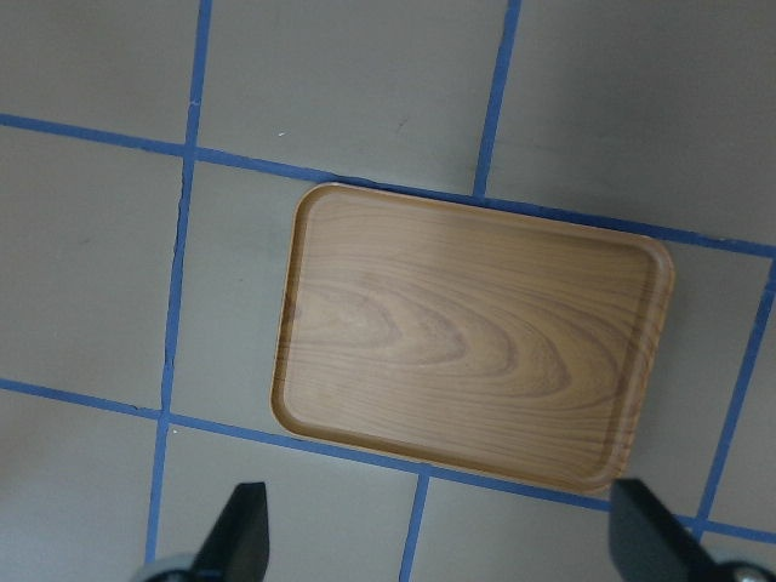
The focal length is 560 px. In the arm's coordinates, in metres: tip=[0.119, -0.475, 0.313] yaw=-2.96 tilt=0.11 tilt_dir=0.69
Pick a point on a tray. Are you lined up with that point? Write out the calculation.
Tray: at (458, 336)
Where the gripper would land: (443, 301)
Error right in the image ≈ 0.014 m
Error up in the image ≈ -0.030 m
Image right, in the arm's axes = (cos(yaw), sin(yaw)) = (cos(-2.96), sin(-2.96)) = (-0.984, -0.181)
Image up, in the arm's axes = (-sin(yaw), cos(yaw)) = (0.181, -0.984)
Move = error right × image right + error up × image up = 0.014 × (-0.984, -0.181) + (-0.030) × (0.181, -0.984) = (-0.019, 0.027) m
Target = tip + move = (0.119, -0.475) + (-0.019, 0.027) = (0.100, -0.448) m
Distance to move = √((-0.019)² + 0.027²) = 0.033 m
Lined up (within 0.02 m)? 0.033 ≥ 0.02, so no
